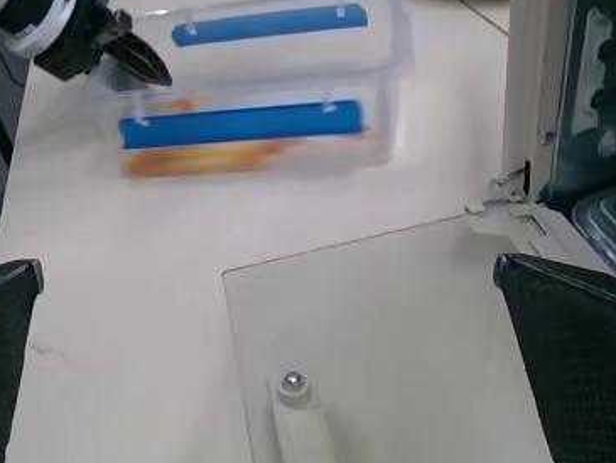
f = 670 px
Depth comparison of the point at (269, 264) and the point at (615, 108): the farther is the point at (269, 264).
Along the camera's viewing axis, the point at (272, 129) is 40.9 cm out.
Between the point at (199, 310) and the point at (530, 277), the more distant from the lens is the point at (199, 310).
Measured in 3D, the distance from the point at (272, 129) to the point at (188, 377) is 17.2 cm.
